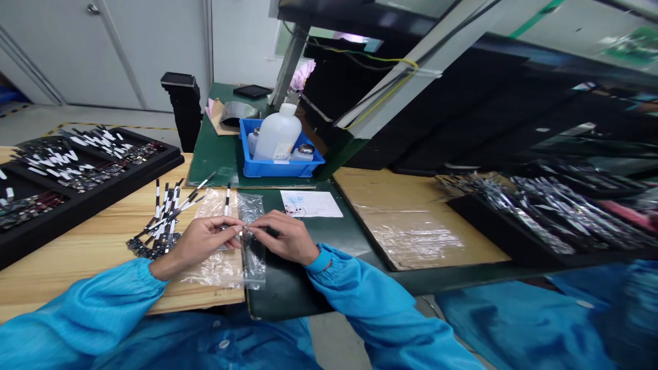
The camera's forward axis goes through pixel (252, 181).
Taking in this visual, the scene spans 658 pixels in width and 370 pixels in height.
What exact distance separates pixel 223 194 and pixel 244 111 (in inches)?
22.14

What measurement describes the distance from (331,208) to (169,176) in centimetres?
45.0

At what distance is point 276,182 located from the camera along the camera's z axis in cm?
44.7

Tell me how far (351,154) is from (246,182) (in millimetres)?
276

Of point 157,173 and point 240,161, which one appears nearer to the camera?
point 157,173

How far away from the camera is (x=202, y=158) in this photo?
491 millimetres

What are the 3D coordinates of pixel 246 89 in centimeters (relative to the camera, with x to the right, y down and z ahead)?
(-3.8, -74.8, 100.0)

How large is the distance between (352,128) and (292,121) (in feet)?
0.418

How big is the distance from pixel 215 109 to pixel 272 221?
2.209 feet

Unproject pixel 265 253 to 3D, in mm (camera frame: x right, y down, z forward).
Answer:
(25, 181, 309)

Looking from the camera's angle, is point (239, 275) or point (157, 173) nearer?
point (239, 275)

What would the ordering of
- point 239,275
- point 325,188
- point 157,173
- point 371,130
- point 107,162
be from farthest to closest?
point 325,188, point 157,173, point 107,162, point 371,130, point 239,275

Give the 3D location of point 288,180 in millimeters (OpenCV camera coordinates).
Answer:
(99, -1, 456)

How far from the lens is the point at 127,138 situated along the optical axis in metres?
0.451

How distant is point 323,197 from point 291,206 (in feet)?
0.363

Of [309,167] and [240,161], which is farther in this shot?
[240,161]

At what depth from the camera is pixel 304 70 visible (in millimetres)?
1197

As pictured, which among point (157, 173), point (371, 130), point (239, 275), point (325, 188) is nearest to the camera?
point (239, 275)

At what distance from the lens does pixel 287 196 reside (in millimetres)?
437

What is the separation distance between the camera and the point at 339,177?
0.512 m

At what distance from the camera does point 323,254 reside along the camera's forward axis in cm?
27.2

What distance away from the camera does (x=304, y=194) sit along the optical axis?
45.1 centimetres

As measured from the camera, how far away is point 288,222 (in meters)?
0.262
